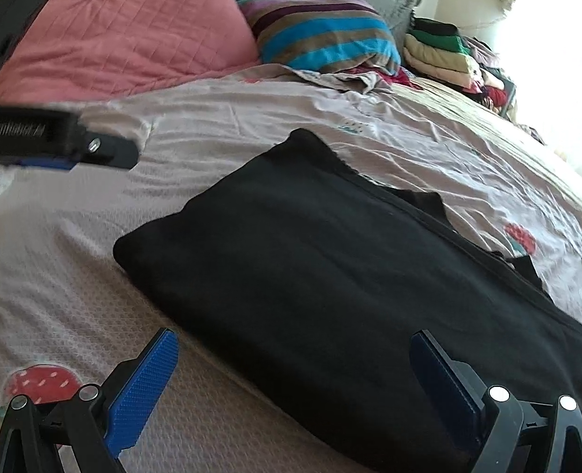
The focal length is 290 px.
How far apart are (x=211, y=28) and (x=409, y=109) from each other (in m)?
0.51

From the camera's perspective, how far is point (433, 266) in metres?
0.20

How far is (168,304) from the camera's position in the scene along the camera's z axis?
0.14 meters

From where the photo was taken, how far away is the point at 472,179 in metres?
0.38

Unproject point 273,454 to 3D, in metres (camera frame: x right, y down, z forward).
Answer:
(-0.008, 0.099, 0.103)

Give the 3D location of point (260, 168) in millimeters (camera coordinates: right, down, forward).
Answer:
(-25, -58, 236)

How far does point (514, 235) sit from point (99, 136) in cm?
43.4

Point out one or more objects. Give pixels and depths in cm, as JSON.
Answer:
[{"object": "black garment", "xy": [343, 283], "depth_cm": 15.8}, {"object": "pink quilted pillow", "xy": [132, 35], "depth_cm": 43.4}, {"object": "striped pillow", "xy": [324, 35], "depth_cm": 62.7}]

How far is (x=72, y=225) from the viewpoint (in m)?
0.18

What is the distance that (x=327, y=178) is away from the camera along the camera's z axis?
0.25 meters

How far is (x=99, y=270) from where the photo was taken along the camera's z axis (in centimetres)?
15.9

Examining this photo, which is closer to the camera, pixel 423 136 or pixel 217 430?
pixel 217 430

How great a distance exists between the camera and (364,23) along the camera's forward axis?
697mm

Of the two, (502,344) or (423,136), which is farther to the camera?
(423,136)

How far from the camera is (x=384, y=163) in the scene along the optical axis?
0.33m

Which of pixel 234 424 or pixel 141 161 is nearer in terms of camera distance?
pixel 234 424

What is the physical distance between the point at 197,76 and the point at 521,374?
728 millimetres

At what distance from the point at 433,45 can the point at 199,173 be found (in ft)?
6.06
